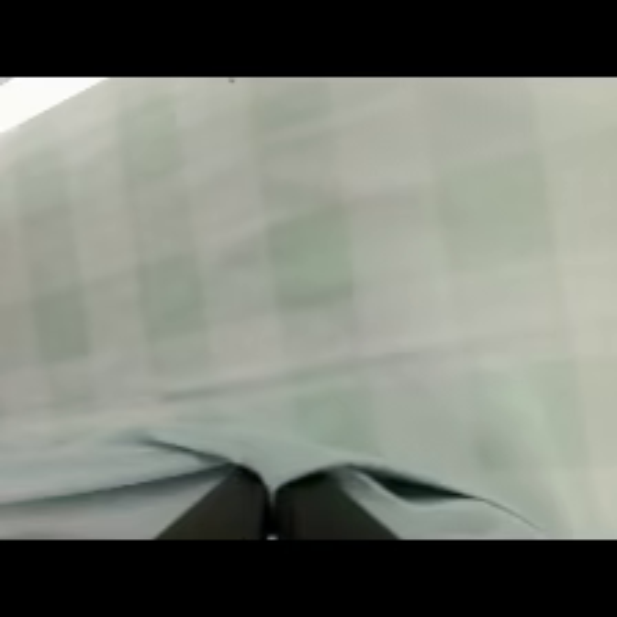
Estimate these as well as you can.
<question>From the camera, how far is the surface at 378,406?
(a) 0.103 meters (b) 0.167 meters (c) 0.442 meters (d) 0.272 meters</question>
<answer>(d) 0.272 meters</answer>
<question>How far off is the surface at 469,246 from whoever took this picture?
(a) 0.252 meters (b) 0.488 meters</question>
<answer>(a) 0.252 meters</answer>
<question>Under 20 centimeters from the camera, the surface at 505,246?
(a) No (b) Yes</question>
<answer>(a) No</answer>
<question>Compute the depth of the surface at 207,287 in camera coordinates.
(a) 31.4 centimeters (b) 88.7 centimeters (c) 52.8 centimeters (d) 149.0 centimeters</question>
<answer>(a) 31.4 centimeters</answer>
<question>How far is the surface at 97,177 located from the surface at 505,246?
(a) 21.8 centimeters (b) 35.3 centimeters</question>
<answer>(a) 21.8 centimeters</answer>
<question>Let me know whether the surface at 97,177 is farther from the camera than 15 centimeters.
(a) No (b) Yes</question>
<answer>(b) Yes</answer>
